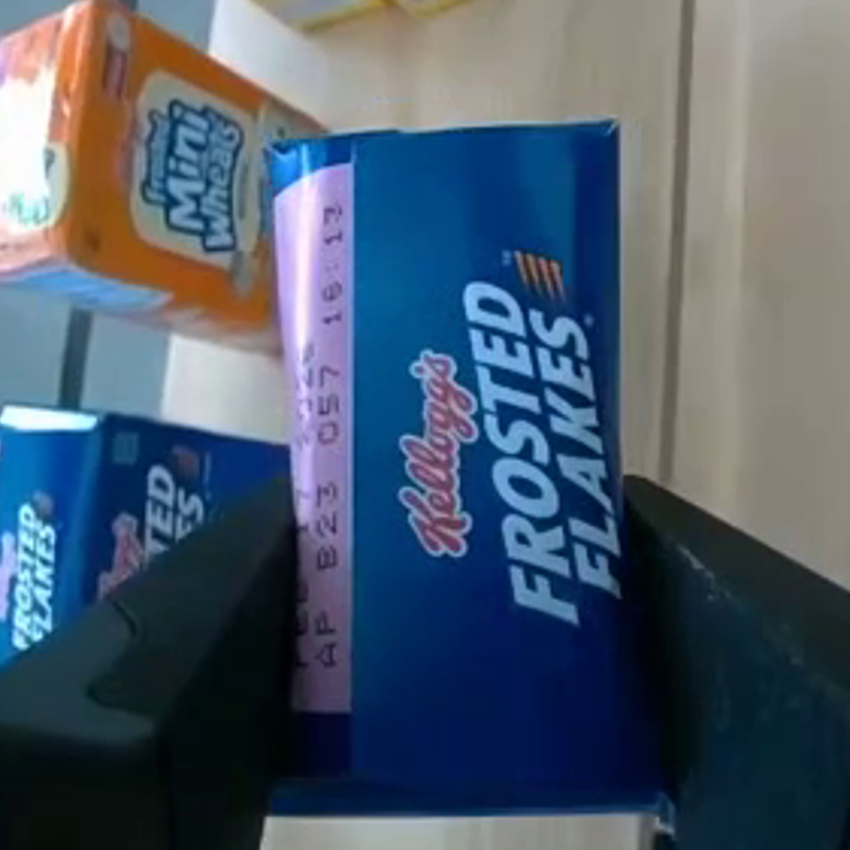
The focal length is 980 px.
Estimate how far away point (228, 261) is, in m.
0.29
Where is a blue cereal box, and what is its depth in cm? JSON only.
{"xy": [473, 712], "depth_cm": 8.6}
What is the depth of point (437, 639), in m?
0.09
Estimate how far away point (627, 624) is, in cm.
9.0
